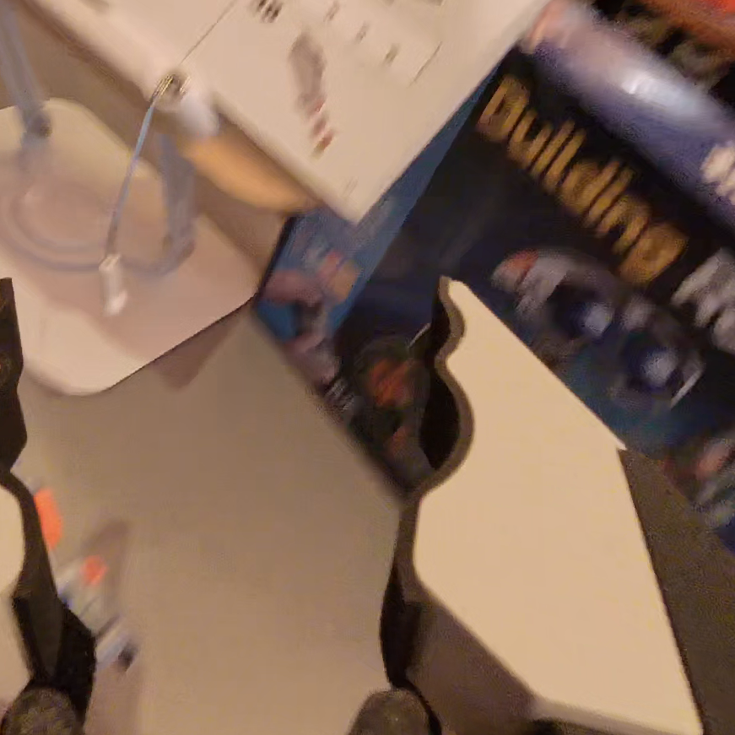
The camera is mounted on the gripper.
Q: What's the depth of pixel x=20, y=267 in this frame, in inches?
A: 14.5 inches
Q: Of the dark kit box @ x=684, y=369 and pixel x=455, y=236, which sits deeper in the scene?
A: pixel x=455, y=236
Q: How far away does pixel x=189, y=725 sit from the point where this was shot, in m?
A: 0.283 meters
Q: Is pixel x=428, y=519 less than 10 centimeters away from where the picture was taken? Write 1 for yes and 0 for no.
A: 1
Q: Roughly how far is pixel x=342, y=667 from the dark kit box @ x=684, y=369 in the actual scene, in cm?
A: 19.7 centimeters
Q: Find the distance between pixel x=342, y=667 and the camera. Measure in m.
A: 0.330 meters
